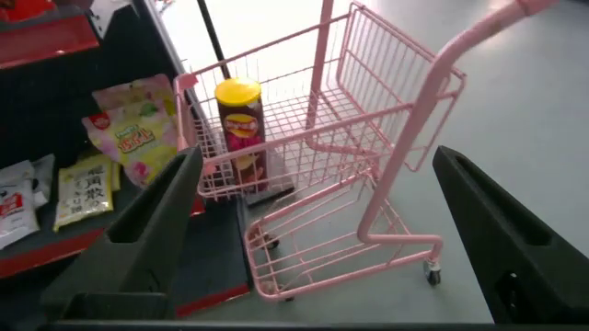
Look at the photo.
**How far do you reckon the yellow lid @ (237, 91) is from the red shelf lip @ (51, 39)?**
Approximately 10.0 in

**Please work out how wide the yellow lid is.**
Approximately 2.6 in

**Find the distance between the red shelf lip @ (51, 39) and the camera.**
Approximately 15.9 in

